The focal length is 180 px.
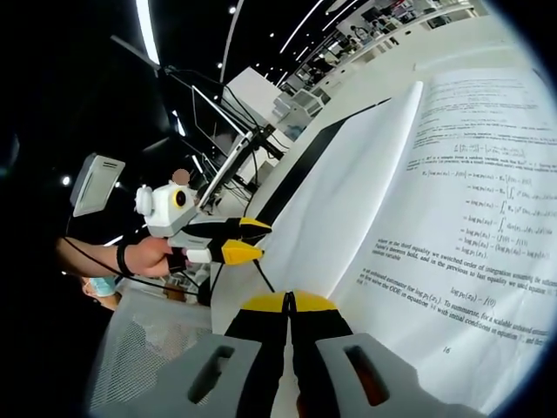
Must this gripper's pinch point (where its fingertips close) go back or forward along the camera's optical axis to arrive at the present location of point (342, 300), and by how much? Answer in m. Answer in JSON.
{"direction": "back", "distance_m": 0.030}

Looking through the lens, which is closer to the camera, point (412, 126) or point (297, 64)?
point (412, 126)

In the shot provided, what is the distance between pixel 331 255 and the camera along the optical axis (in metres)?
0.130

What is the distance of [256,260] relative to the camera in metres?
0.242

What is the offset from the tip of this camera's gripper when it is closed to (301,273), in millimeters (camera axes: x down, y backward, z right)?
(-12, -19, 9)

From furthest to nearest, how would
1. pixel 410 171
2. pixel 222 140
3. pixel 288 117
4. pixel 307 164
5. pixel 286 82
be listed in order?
pixel 286 82, pixel 288 117, pixel 222 140, pixel 307 164, pixel 410 171

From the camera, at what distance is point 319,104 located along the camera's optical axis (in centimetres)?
269.1

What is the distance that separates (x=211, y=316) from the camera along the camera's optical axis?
26.6 centimetres

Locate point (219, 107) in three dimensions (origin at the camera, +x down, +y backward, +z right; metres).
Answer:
(-0.305, -0.445, -0.191)

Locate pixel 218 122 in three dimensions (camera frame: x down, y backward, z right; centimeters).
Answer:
(-29.0, -51.2, -21.4)

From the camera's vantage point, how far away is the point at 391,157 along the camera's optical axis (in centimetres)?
13.4

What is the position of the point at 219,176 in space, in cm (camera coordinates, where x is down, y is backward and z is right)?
(-10.1, -47.9, -18.2)

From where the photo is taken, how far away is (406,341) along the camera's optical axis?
50 mm

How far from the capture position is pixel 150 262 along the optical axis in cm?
22.6

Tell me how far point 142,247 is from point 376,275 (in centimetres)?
31.4

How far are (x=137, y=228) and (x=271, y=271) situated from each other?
5.531 metres

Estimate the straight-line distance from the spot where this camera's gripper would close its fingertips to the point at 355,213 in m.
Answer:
0.080

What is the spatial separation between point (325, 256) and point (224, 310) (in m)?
0.187

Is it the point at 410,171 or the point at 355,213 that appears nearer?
the point at 410,171

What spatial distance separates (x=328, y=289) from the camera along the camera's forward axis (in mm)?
110

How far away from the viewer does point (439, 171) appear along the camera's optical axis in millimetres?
83

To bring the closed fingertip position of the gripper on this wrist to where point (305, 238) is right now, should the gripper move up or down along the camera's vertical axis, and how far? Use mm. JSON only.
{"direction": "up", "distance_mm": 37}

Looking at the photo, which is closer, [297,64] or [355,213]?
[355,213]

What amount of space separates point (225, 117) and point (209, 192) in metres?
0.222

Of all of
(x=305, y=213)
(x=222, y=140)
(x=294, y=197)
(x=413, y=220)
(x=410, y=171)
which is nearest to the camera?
(x=413, y=220)

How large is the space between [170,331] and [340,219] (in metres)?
0.300

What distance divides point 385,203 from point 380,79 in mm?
417
